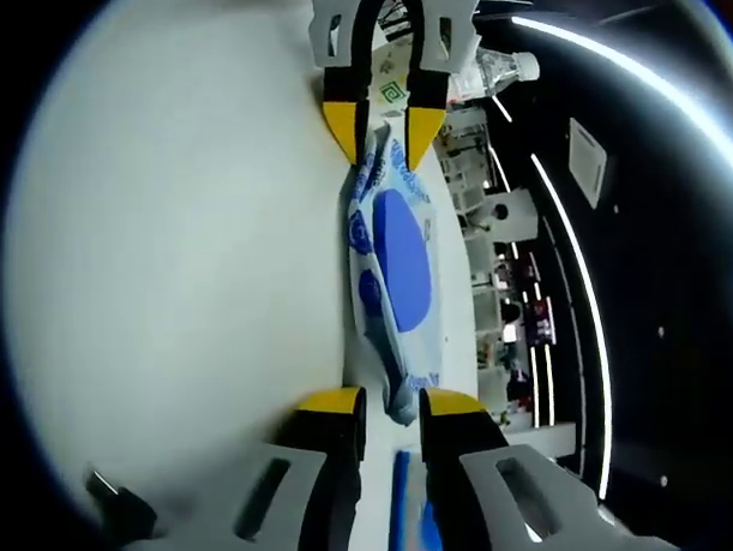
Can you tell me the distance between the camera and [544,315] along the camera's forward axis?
10.190 ft

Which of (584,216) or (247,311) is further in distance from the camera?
(584,216)

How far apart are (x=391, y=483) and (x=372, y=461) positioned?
4.3 centimetres

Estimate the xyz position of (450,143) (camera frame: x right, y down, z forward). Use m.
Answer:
(1.737, -2.825, 4.713)

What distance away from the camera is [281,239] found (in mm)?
100

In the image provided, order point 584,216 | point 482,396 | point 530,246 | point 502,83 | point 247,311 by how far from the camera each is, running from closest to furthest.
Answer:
1. point 247,311
2. point 502,83
3. point 482,396
4. point 584,216
5. point 530,246

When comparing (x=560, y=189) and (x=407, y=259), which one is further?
(x=560, y=189)

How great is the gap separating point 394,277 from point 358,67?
0.448 ft

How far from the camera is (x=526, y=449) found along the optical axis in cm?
5.0

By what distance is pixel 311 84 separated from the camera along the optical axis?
131mm

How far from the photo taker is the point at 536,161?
3824 mm

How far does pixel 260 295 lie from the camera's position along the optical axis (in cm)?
8.7

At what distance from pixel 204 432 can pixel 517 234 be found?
538.9 cm

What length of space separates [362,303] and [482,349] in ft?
10.537

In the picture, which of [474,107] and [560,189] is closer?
[560,189]

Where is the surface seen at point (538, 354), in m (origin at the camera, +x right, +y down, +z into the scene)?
(3.424, 1.618, 4.131)

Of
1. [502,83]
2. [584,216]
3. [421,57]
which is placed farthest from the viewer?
[584,216]

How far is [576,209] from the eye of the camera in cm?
312.8

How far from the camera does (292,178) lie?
4.36 inches

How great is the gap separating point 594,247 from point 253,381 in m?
4.573

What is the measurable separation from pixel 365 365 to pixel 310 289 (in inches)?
2.38

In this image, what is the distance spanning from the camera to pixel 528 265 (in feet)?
11.596

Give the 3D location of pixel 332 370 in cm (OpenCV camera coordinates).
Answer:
(-1.7, 4.5, 11.7)
